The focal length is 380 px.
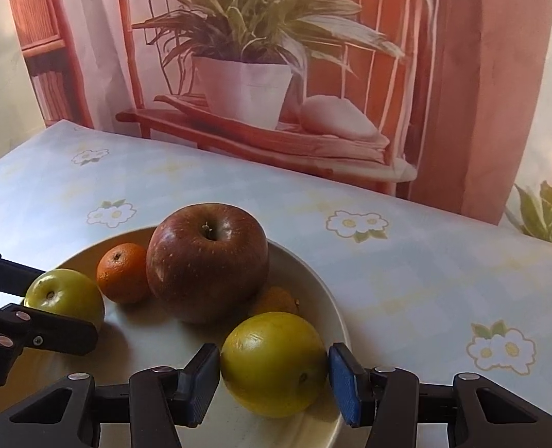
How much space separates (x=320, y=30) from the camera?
353 millimetres

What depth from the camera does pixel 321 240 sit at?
0.879 feet

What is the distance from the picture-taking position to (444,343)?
19.4 cm

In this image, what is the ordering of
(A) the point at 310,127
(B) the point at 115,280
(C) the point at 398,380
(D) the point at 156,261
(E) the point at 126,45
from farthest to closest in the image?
(E) the point at 126,45 → (A) the point at 310,127 → (B) the point at 115,280 → (D) the point at 156,261 → (C) the point at 398,380

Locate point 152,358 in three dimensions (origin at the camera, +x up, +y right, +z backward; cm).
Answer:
(-7.2, -6.7, -19.3)

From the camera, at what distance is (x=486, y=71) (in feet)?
1.004

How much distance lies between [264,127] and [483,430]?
43.0 centimetres

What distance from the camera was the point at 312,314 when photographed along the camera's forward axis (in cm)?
19.4

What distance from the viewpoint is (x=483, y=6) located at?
0.268m

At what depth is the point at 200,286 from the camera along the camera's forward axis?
0.178 metres

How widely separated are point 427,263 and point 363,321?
0.068 m

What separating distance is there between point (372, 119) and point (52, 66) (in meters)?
0.563

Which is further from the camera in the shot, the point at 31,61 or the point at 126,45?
the point at 31,61

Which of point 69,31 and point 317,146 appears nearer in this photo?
point 317,146

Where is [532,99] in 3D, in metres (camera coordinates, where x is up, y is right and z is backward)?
(0.127, 0.244, -0.297)

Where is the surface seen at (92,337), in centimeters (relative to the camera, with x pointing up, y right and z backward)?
(-5.6, -9.4, -17.5)

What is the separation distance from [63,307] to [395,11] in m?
0.354

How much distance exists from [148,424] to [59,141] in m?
0.501

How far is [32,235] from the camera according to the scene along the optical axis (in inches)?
11.62

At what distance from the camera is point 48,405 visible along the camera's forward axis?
0.069 meters

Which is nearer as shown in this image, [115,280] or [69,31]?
[115,280]

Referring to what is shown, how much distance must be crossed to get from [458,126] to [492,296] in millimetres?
206

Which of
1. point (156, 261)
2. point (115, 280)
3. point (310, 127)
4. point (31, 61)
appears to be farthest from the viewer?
point (31, 61)
